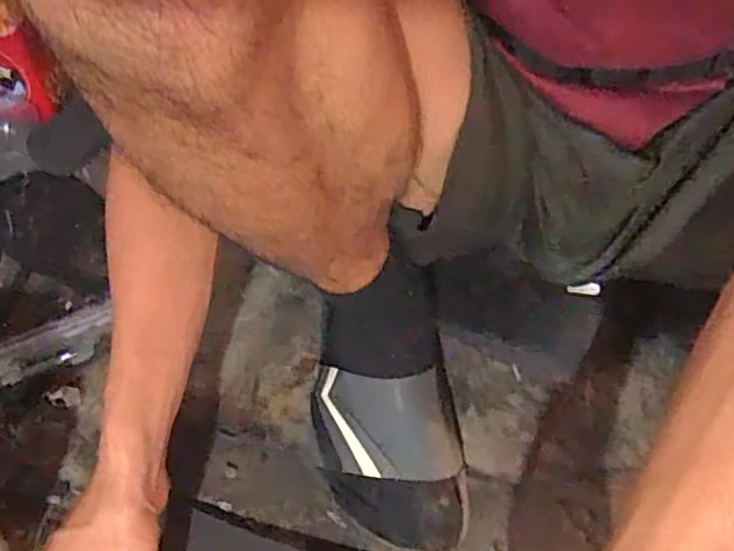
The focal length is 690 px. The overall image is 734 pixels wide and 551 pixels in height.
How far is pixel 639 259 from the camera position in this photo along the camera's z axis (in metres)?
0.489

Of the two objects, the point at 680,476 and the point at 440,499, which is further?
the point at 440,499

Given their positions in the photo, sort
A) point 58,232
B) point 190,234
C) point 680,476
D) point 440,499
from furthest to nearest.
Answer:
1. point 58,232
2. point 440,499
3. point 190,234
4. point 680,476

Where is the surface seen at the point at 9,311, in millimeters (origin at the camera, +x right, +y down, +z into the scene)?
(-345, 35, 617)

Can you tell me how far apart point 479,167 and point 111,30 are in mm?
301

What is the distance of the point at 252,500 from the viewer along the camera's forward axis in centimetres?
51.7

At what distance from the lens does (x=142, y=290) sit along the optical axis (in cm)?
42.6

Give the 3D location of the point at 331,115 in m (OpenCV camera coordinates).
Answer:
(-0.014, -0.055, 0.244)

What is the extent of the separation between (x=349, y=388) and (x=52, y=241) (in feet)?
1.216

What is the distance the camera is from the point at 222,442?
544 mm

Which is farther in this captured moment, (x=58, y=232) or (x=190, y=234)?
(x=58, y=232)

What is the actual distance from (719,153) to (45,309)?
0.549 m

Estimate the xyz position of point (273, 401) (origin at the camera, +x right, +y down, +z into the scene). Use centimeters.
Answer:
(-8.1, 10.7, 56.7)

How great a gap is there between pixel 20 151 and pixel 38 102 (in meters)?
0.060

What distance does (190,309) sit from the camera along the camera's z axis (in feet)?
1.456

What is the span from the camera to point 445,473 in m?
0.488

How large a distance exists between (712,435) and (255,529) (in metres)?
0.312

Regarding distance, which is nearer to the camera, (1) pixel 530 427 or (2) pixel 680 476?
(2) pixel 680 476

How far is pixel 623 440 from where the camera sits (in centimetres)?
55.4

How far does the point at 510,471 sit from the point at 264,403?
200mm

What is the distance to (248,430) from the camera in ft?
1.807

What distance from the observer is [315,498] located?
1.714ft

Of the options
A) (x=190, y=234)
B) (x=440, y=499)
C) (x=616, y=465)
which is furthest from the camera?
(x=616, y=465)
